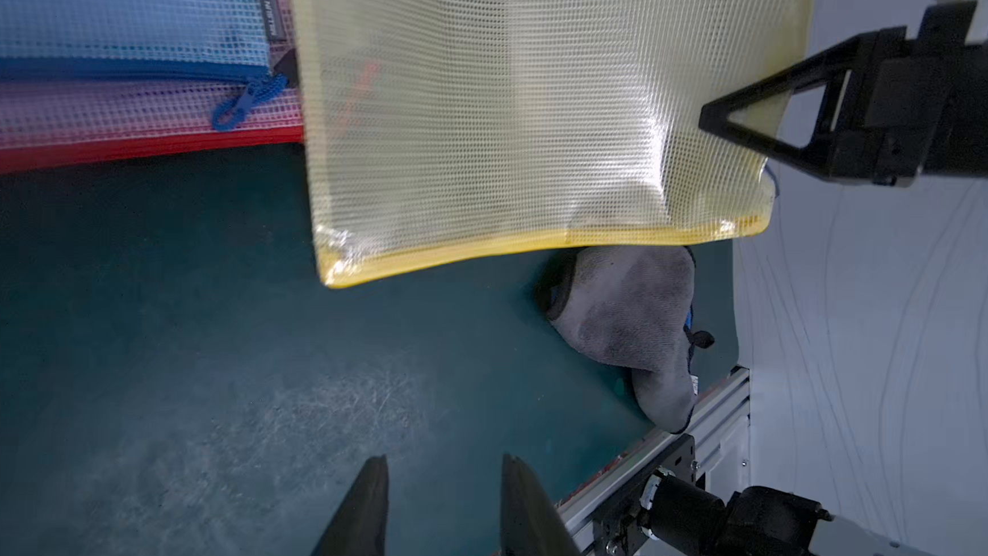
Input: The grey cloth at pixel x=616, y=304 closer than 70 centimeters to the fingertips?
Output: yes
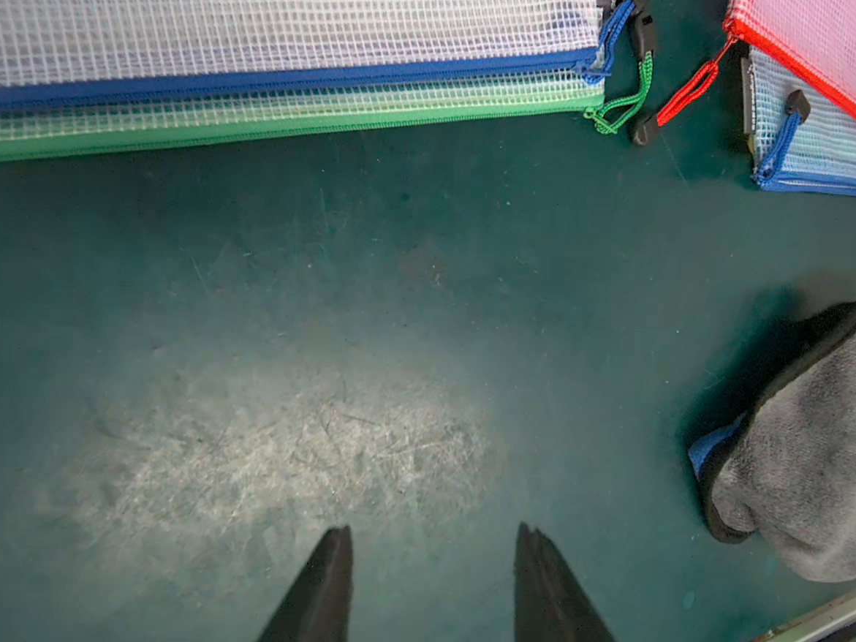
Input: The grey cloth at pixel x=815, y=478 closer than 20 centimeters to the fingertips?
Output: no
